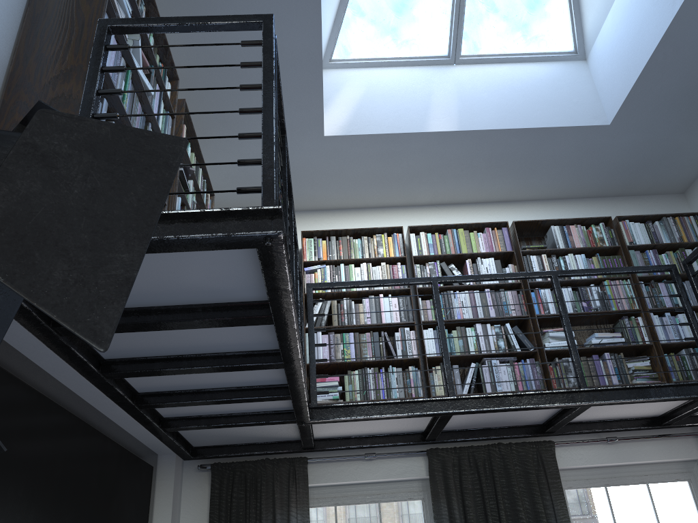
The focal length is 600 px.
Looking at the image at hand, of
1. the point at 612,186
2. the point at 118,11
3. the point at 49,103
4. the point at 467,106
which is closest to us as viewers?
the point at 49,103

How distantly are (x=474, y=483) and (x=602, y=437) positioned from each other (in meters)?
1.07

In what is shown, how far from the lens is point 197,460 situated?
14.4 feet

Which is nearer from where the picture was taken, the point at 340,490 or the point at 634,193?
the point at 340,490

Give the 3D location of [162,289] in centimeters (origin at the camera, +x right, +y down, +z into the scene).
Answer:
(-65, 18, 211)

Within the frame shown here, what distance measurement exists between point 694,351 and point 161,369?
3.98m

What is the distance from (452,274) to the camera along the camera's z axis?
16.2 feet

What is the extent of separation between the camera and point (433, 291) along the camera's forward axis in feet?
13.4

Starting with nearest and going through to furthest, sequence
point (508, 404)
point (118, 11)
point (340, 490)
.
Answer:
point (118, 11) → point (508, 404) → point (340, 490)

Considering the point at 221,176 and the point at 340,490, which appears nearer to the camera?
the point at 340,490

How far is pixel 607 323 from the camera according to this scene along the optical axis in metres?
4.95

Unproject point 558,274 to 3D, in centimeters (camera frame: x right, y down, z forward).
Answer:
(144, 25, 416)

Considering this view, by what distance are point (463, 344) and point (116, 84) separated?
10.4ft

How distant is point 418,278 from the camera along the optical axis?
4.12m

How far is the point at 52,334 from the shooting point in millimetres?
2193

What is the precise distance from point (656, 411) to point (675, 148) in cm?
216

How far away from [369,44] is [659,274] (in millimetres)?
3006

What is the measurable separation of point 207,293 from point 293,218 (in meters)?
0.96

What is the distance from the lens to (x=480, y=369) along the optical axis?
178 inches

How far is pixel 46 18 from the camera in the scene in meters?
2.22

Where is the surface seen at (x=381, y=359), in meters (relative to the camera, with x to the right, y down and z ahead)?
(0.24, 0.91, 4.49)

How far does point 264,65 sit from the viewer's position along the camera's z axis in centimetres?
203

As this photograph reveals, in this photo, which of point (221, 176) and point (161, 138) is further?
point (221, 176)
